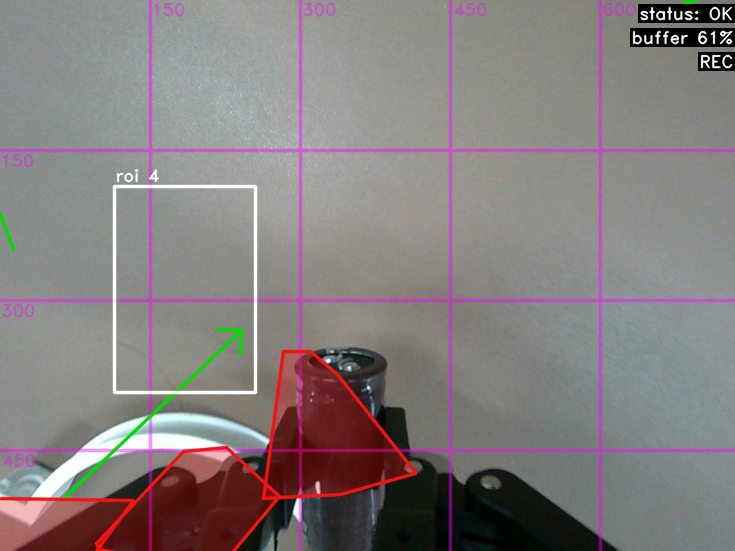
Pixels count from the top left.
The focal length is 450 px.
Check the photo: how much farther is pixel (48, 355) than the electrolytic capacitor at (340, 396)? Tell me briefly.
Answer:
Estimated 9.6cm.
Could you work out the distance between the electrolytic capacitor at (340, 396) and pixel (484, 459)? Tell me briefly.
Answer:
Best guess: 12.8cm.
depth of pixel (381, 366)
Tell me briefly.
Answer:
Around 13.8cm.
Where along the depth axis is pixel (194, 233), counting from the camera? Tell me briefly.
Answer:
21.0cm or so.
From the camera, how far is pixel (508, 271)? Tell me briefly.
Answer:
Its depth is about 20.7cm.
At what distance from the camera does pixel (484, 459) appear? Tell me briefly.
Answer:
It's about 22.3cm away.
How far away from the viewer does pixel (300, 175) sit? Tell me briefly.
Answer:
20.4cm from the camera.
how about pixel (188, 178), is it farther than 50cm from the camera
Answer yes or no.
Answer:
No.
